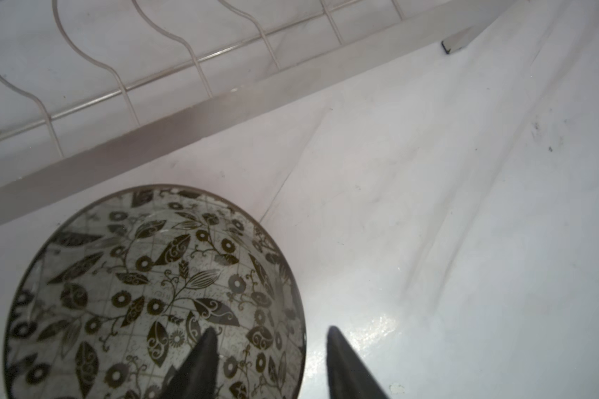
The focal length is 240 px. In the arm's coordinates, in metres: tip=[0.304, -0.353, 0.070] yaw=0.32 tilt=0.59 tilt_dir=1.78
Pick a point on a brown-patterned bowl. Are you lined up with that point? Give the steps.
Brown-patterned bowl: pixel (161, 263)
Going straight down, the gripper lands at: (265, 311)
Gap right in the image ≈ -0.059 m
Gap up in the image ≈ 0.026 m
Image right, in the arm's axes = (cos(yaw), sin(yaw)) = (cos(0.32), sin(0.32)) = (0.949, 0.315)
Image up, in the arm's axes = (-sin(yaw), cos(yaw)) = (-0.315, 0.949)
Move = gap right × image right + gap up × image up = -0.059 × (0.949, 0.315) + 0.026 × (-0.315, 0.949) = (-0.064, 0.006) m
New position = tip + move = (0.304, -0.353) + (-0.064, 0.006) = (0.240, -0.347) m
Distance to move = √((-0.064)² + 0.006²) = 0.064 m
Lined up (within 0.02 m)? 0.064 ≥ 0.02, so no
